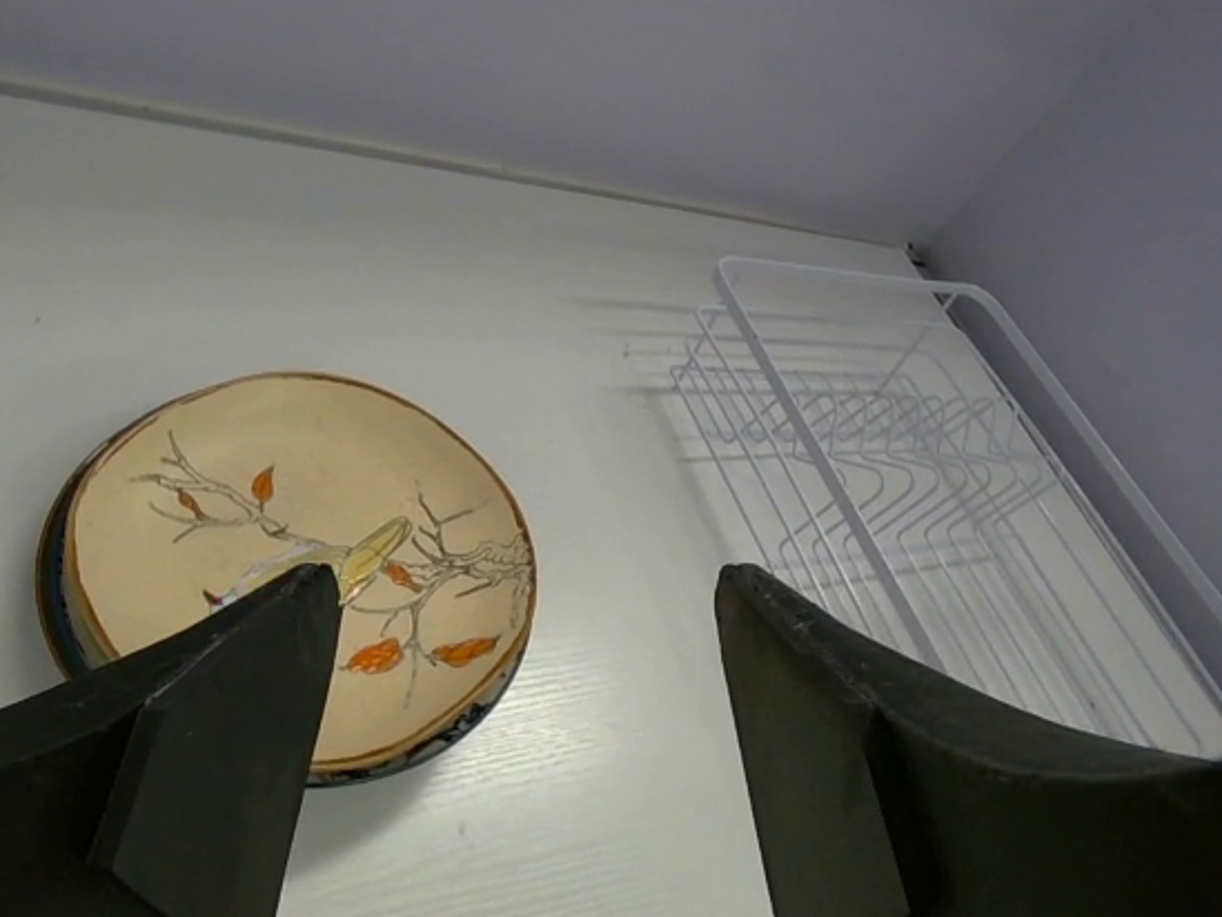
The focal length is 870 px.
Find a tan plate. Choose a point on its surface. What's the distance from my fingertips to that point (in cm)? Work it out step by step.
Where the fingertips would meet: at (524, 579), depth: about 14.9 cm
Tan plate: at (257, 477), depth: about 40.7 cm
Forward = object depth - fingertip depth = 40.7 - 14.9 = 25.8 cm
Right of the fingertips: about -13.5 cm
Down from the fingertips: about -1.9 cm
Distance = sqrt(forward^2 + right^2 + down^2) = sqrt(25.8^2 + (-13.5)^2 + (-1.9)^2) = 29.2 cm
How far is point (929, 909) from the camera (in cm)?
6.7
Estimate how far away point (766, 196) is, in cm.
87.4
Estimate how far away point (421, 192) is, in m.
0.67
